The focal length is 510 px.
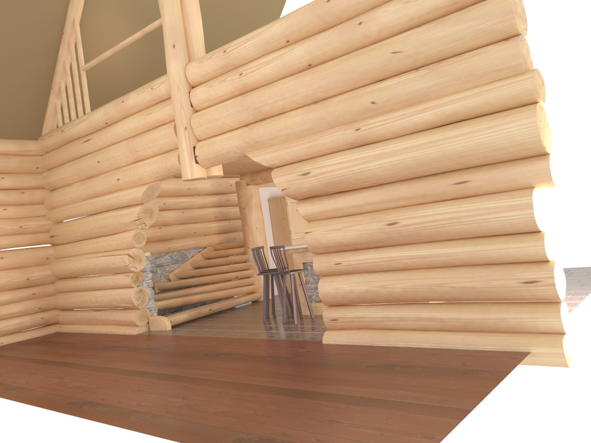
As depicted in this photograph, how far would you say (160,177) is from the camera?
29.7ft

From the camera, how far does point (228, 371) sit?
602 centimetres

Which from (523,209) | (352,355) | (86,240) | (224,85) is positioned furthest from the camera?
(86,240)

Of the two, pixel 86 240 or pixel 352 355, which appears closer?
pixel 352 355

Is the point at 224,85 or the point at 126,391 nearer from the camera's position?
the point at 126,391

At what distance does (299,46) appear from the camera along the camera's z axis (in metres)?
6.87

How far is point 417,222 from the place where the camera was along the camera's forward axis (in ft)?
19.2

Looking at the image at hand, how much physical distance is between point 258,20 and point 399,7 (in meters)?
9.20

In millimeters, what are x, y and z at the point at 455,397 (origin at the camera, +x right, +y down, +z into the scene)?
(1306, 1438, 4175)

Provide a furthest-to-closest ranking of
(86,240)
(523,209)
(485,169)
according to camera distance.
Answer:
(86,240), (485,169), (523,209)

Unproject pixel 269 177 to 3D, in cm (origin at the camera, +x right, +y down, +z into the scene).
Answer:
(-60, -100, 1178)

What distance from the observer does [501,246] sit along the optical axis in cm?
532

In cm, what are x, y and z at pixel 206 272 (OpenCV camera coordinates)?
(-210, 121, 1213)

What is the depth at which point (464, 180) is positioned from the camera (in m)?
5.59

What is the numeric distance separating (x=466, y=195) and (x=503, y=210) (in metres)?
0.51

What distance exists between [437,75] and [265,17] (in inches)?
394

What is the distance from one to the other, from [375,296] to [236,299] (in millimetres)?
5688

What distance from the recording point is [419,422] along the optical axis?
3780mm

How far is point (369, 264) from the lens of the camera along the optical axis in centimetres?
634

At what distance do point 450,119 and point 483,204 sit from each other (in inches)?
39.9

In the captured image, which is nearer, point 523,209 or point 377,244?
point 523,209

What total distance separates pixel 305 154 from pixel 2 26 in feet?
23.5

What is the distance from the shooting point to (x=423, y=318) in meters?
5.93
